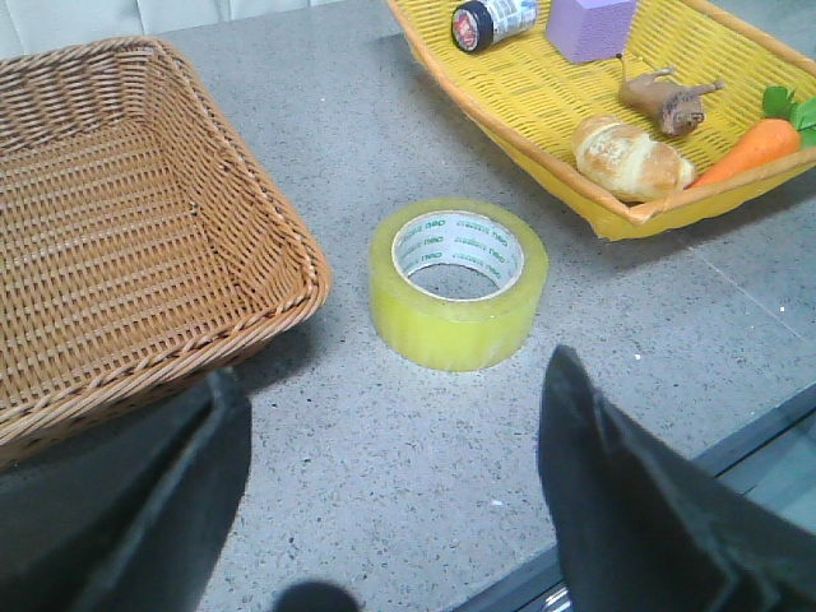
> To keep the shell-like bun from colliding with the tape, which sideways direction in the image should it not be moved, left or right?
Left.
> With the camera turning leftward, would whatever is at the centre of the current view leave the shot later or earlier than the shell-like bun?
Later.
> Which piece, right or left, would the brown toy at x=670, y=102 land in if the picture were sliced top to bottom at a point between the brown toy and the tape?
Right.
> A person stands in front of the camera, facing it. Which of their hands, left or right, is nearer to the brown basket at x=157, y=258?
Right.
> With x growing to the right, is centre_x minus the brown toy's x greater than zero?
No.
